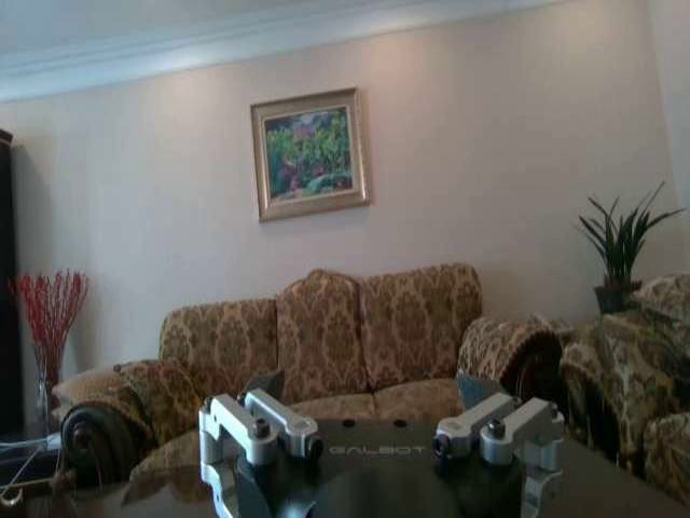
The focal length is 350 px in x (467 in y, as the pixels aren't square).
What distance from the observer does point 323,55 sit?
2.63 meters

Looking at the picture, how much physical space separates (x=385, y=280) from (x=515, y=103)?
142.1cm

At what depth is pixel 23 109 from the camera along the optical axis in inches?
105.40

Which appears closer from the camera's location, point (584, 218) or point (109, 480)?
point (109, 480)

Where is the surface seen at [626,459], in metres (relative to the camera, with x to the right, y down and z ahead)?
(0.970, 0.506, 1.205)

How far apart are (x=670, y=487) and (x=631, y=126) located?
87.01 inches

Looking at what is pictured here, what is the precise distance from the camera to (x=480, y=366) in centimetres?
173.6

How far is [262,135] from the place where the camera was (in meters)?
2.59

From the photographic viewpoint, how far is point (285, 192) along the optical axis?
8.502 ft

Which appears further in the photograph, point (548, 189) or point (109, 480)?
point (548, 189)

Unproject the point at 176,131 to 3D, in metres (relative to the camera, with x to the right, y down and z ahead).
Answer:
(-1.287, -0.753, 2.627)

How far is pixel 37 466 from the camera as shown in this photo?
1.68 metres

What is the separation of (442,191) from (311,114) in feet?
3.45

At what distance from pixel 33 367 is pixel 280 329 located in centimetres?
190.8

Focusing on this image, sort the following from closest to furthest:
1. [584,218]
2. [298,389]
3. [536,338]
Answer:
[536,338], [298,389], [584,218]

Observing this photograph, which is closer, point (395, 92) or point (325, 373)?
point (325, 373)

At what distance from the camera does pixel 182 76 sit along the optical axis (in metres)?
2.65

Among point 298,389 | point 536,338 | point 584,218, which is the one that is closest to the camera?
point 536,338

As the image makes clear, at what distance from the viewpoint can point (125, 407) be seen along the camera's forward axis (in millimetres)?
1654

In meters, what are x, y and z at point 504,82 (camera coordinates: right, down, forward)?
(1.155, -1.007, 2.573)

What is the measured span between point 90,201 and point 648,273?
4089 mm

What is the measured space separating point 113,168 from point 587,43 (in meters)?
3.59

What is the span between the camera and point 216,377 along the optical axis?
2122mm
